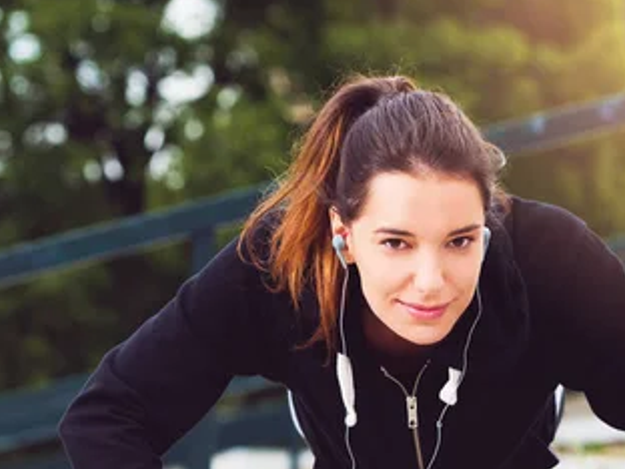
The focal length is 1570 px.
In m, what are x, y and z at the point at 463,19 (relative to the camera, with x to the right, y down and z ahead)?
(1.51, -2.16, 15.86)

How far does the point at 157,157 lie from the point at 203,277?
1250cm

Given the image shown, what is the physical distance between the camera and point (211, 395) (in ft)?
9.25

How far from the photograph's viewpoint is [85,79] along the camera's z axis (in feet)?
49.5

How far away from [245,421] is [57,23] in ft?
26.4

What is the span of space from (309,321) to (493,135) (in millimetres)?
2058

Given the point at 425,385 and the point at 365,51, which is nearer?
the point at 425,385

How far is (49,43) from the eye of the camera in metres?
14.1

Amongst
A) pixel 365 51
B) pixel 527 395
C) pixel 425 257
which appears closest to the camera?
pixel 425 257

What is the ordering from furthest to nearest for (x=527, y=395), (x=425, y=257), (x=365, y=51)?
(x=365, y=51), (x=527, y=395), (x=425, y=257)

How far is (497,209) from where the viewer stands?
2.77m

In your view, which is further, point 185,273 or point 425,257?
point 185,273

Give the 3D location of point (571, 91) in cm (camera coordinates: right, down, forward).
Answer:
(253, -140, 1548)

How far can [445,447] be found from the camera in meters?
2.91

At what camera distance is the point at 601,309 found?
2674mm

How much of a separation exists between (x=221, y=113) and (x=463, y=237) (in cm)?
1183

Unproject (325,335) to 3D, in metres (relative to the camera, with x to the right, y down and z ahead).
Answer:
(0.02, 0.18, 2.75)

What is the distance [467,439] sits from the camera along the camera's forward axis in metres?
2.91

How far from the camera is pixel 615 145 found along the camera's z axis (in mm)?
16009

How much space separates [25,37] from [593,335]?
12287mm

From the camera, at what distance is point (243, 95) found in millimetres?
14980

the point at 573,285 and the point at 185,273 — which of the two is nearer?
the point at 573,285

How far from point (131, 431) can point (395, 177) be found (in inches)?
26.5
